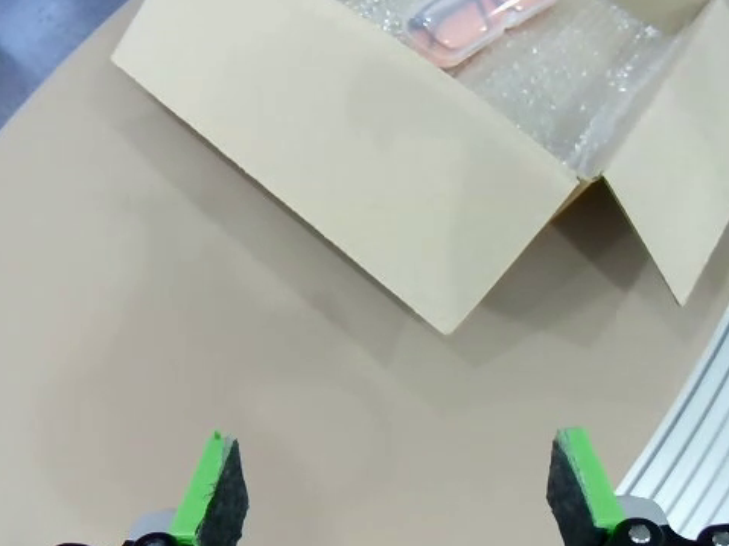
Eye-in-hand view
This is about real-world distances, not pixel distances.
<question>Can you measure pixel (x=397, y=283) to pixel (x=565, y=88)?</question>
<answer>approximately 23.2 centimeters</answer>
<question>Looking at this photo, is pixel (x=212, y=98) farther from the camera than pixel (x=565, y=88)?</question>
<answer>no</answer>
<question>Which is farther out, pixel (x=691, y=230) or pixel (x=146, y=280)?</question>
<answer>pixel (x=146, y=280)</answer>
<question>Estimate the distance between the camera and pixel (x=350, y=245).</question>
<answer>approximately 35.6 centimeters</answer>
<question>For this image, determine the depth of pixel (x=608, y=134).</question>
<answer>approximately 37.8 centimeters</answer>
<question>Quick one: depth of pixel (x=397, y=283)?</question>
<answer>approximately 35.1 centimeters</answer>
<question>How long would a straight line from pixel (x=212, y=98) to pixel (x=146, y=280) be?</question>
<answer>approximately 14.2 centimeters</answer>
